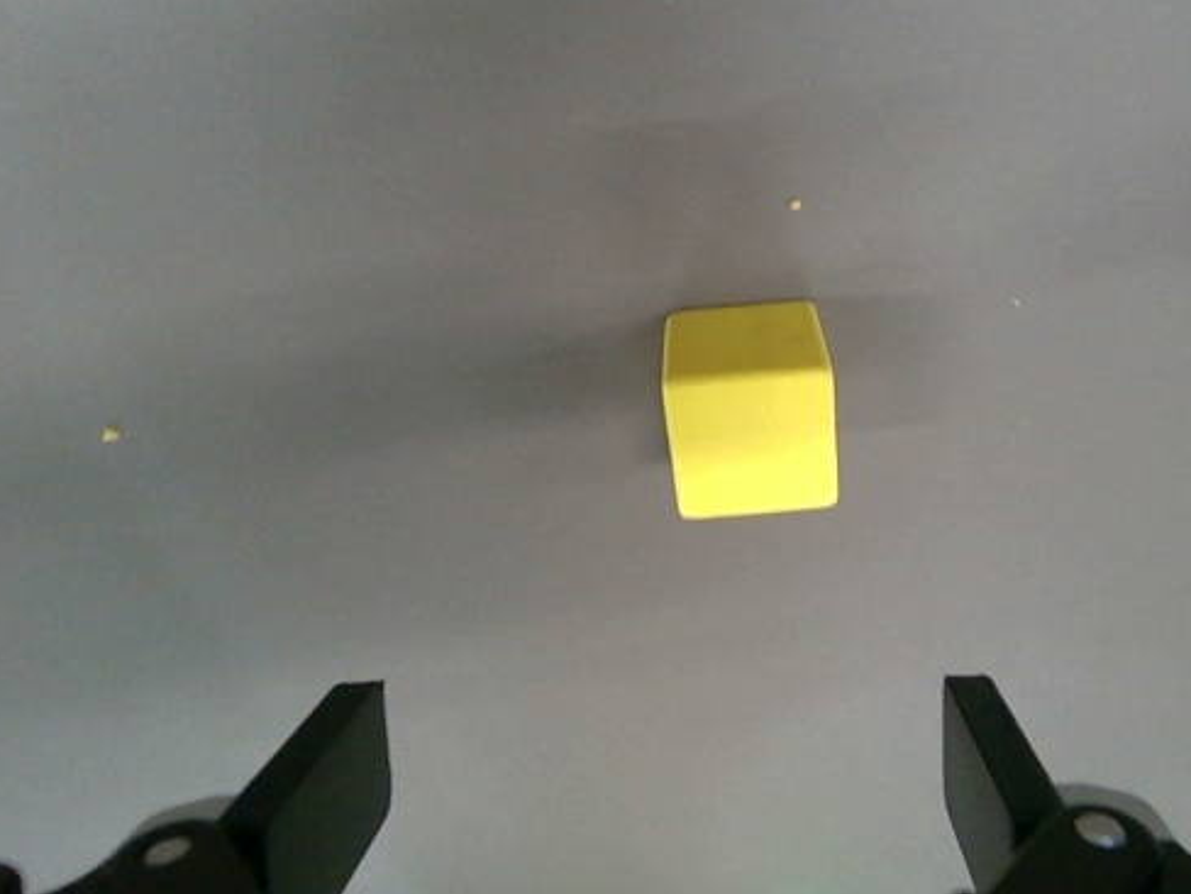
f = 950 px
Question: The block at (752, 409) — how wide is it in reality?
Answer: 5.0 cm

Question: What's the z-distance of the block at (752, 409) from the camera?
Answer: 27.7 cm

